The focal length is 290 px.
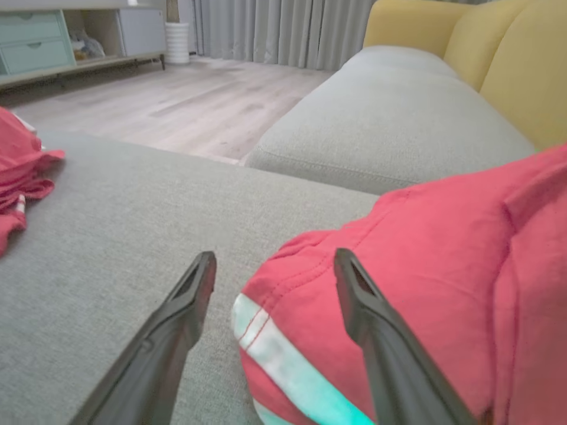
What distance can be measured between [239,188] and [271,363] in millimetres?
215

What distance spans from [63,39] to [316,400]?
250.9 centimetres

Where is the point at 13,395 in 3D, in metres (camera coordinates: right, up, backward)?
(-0.127, -0.086, -0.120)

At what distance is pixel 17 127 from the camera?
0.283 m

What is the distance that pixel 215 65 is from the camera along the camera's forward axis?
10.329ft

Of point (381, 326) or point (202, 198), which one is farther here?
point (202, 198)

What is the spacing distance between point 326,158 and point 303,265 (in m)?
0.376

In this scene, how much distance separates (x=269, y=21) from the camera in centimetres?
329.4

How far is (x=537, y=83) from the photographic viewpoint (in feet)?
2.562

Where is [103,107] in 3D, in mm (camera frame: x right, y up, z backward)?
(-1089, 637, -1753)

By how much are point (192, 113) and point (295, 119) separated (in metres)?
1.351

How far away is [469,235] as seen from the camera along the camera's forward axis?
0.420ft

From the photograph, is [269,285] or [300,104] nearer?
[269,285]

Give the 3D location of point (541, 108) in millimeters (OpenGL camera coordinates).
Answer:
(617, 250, -724)

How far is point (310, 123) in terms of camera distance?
57.3 cm

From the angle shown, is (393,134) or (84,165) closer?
(84,165)

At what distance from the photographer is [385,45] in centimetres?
236.4

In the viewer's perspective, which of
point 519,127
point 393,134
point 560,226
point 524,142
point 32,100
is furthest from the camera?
point 32,100

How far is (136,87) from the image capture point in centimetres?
218.9

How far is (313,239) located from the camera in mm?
166

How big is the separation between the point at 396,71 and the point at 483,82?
388mm

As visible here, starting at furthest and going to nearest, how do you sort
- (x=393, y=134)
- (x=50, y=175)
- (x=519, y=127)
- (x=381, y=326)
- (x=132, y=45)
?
1. (x=132, y=45)
2. (x=519, y=127)
3. (x=393, y=134)
4. (x=50, y=175)
5. (x=381, y=326)
